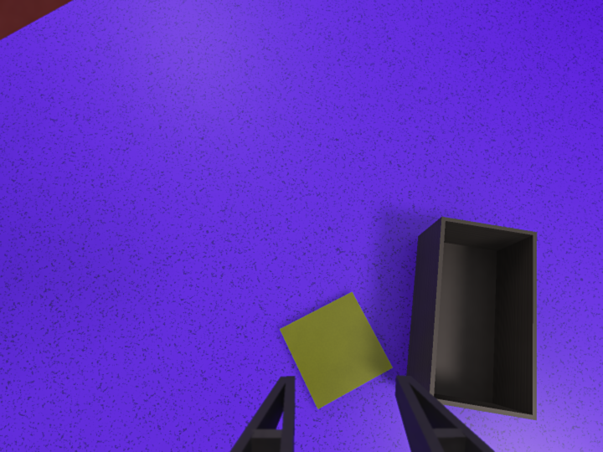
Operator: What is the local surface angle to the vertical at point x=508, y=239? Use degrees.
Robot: 0
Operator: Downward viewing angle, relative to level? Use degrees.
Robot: 74
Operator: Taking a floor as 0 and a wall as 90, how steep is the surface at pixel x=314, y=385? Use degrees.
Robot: 0
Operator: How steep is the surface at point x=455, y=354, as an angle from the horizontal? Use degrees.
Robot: 0
